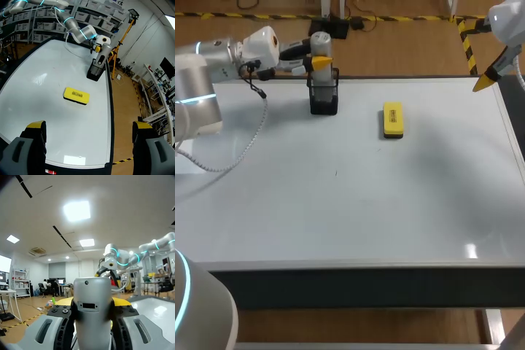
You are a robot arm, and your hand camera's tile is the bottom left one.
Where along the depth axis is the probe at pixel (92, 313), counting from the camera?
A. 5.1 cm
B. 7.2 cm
B. 7.2 cm
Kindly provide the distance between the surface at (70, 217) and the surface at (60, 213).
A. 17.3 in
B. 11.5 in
B. 11.5 in
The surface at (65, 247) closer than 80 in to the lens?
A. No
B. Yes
A. No
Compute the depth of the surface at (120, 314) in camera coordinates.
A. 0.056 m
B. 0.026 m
A. 0.056 m
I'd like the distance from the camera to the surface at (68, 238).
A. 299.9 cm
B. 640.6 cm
A. 299.9 cm
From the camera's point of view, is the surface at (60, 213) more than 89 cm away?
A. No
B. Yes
B. Yes
